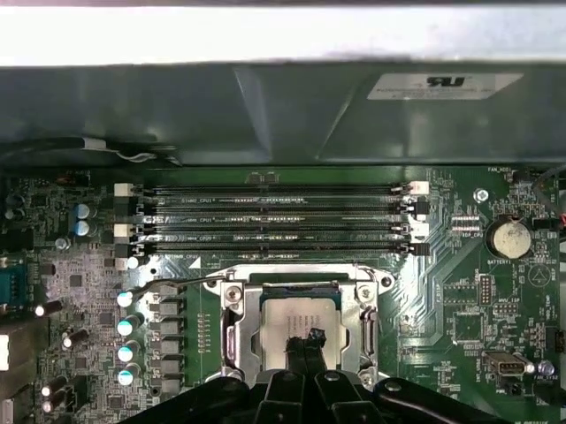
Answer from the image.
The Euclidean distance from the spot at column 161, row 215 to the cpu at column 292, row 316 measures 8.8 centimeters.
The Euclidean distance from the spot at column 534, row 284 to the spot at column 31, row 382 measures 28.0 centimeters.
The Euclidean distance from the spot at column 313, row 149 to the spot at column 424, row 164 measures 7.1 centimeters.
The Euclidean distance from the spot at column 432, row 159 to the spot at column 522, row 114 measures 7.3 centimeters.
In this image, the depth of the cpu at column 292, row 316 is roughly 18.2 centimeters.
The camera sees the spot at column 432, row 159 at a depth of 17.6 centimeters.
